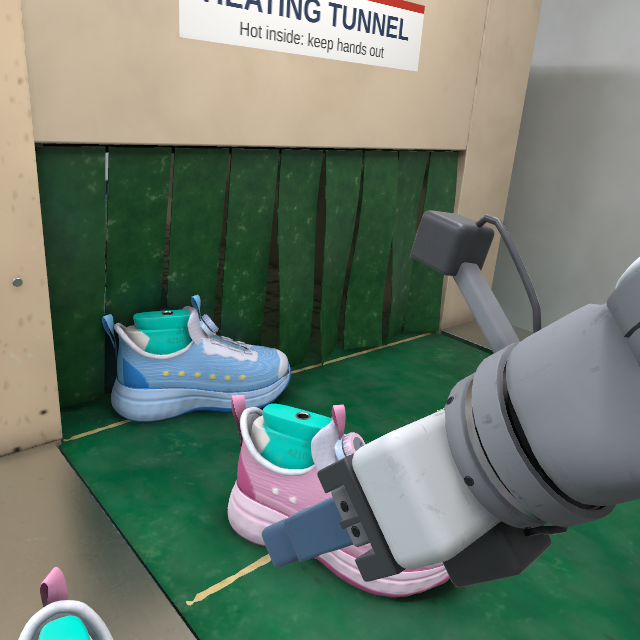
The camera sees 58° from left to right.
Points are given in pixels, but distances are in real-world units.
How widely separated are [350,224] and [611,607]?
60.9 centimetres

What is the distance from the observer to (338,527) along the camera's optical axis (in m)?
0.254

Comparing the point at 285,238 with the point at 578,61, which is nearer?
the point at 285,238

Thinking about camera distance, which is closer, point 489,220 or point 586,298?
point 489,220

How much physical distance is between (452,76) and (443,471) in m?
0.877

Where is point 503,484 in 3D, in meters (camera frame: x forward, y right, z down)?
(0.207, 0.065, 0.059)

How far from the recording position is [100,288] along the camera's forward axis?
0.711 meters

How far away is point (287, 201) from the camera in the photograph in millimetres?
827

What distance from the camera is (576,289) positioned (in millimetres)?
1480

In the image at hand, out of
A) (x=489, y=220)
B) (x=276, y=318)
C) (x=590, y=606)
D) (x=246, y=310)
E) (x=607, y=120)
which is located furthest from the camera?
(x=607, y=120)

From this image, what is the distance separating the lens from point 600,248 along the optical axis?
1416 mm

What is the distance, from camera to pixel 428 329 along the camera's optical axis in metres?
1.130

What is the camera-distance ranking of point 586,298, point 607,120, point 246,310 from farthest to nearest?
point 586,298
point 607,120
point 246,310

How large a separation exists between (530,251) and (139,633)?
138.0 cm

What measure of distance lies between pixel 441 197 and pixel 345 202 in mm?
233

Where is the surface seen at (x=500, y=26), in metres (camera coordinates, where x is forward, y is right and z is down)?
(0.985, 0.306, -0.498)

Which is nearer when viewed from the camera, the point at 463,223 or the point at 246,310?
the point at 463,223

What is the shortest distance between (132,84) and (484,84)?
2.087ft

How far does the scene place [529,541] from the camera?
0.770ft

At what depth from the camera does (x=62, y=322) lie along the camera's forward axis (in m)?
0.700

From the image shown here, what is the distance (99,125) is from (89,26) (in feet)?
0.308

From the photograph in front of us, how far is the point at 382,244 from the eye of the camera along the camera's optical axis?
973 millimetres

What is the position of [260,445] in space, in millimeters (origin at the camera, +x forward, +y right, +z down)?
(554, -57, 120)
